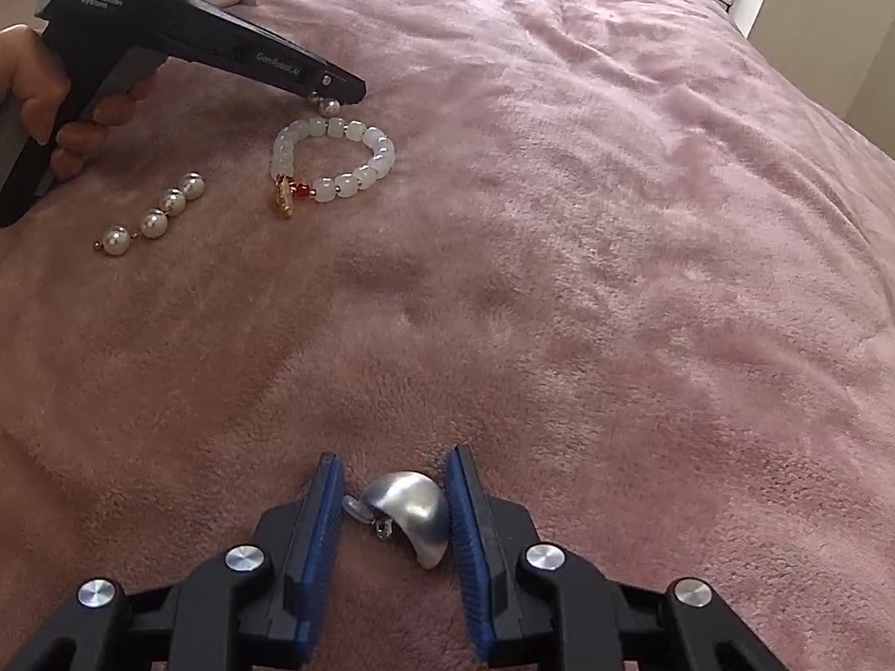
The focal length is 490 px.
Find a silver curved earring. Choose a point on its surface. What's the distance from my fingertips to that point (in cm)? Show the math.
Where the fingertips would meet: pixel (400, 474), depth ≈ 12.9 cm
Silver curved earring: pixel (407, 501), depth ≈ 11.0 cm
Forward = object depth - fingertip depth = 11.0 - 12.9 = -1.9 cm
Right of the fingertips ≈ 0.2 cm
Down from the fingertips ≈ 0.1 cm
Distance = √(forward² + right² + down²) = √((-1.9)² + 0.2² + 0.1²) = 1.9 cm
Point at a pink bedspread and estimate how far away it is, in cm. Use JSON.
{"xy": [698, 328], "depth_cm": 15.0}
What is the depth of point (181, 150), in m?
0.208
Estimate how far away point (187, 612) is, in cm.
6.3
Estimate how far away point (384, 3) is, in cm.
34.2
